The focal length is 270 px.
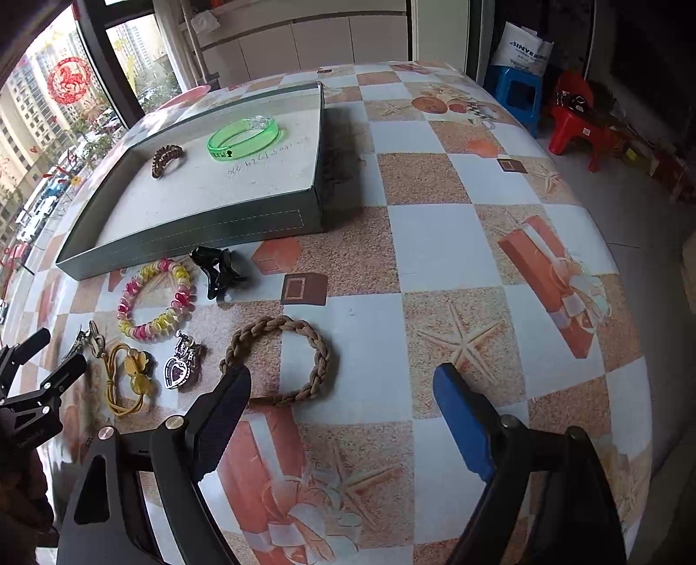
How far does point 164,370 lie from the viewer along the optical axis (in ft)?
0.419

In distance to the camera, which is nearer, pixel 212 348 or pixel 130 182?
pixel 212 348

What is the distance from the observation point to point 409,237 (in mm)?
157

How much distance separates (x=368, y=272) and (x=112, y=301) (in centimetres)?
20.9

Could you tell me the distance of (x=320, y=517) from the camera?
0.093m

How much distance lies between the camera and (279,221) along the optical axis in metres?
0.153

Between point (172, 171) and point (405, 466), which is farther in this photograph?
point (172, 171)

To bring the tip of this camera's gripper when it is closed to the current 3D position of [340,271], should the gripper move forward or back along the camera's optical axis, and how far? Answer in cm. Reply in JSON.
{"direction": "forward", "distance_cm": 2.2}

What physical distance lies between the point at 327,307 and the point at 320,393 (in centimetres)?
4.5

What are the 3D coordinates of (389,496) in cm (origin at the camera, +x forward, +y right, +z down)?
(9.5, 2.2, 9.0)

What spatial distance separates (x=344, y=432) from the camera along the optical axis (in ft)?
0.368

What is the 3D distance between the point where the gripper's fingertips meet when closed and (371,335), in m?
0.023

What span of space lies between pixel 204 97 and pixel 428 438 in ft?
2.141

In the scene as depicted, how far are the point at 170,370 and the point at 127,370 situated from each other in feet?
0.136

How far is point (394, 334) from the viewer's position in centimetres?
13.1

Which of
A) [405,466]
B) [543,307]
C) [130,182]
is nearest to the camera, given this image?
[405,466]

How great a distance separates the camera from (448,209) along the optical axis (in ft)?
0.539

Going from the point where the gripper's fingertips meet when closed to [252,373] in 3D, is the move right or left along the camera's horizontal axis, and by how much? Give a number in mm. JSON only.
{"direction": "left", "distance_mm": 47}

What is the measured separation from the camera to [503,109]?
0.236 m

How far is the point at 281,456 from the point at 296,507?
0.028 meters

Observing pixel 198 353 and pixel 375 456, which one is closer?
pixel 375 456

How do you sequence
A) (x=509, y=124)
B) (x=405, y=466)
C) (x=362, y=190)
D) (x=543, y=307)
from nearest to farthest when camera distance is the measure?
(x=405, y=466) → (x=543, y=307) → (x=362, y=190) → (x=509, y=124)

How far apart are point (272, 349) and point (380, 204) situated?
0.116 meters

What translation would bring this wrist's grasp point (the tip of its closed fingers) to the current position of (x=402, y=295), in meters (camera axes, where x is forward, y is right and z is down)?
(0.011, 0.032, -0.037)

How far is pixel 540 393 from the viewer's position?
0.105 m

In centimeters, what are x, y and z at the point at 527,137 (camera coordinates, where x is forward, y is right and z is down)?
(20.0, 20.4, -17.5)

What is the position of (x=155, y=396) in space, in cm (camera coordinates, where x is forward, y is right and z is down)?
(12.7, -11.4, 6.1)
